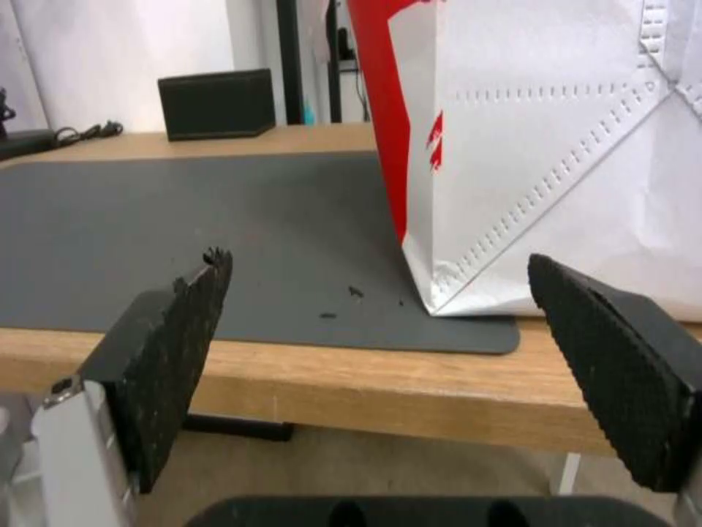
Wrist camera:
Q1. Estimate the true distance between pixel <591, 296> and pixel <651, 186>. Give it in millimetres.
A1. 142 millimetres

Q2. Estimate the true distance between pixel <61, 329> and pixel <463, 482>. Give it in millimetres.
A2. 1039 millimetres

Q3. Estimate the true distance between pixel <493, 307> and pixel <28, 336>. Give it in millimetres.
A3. 326 millimetres

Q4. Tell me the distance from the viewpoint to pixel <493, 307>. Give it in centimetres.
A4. 23.1 centimetres

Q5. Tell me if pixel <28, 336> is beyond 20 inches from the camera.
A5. Nope

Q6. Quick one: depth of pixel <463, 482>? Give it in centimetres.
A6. 102.5 centimetres

